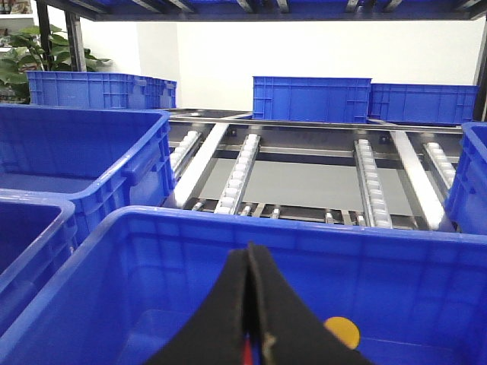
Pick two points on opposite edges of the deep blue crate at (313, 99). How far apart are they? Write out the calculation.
Actual size ≈ 42.9 cm
Edges: (254, 98), (368, 101)
Size in pixels = √((368 - 254)² + (101 - 98)²) = 114 px
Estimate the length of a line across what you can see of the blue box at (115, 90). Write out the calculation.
Actual size ≈ 71.5 cm
Edges: (30, 89), (175, 92)
Size in pixels = √((175 - 30)² + (92 - 89)²) = 145 px
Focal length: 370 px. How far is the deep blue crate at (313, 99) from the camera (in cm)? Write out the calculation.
Depth = focal length × actual size / size in pixels = 370 × 42.9 / 114 = 139.2 cm
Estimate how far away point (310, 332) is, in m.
0.070
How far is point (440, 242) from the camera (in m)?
0.383
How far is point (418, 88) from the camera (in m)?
1.680
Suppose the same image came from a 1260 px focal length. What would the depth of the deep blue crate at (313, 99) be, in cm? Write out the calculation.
Depth = focal length × actual size / size in pixels = 1260 × 42.9 / 114 = 474.2 cm
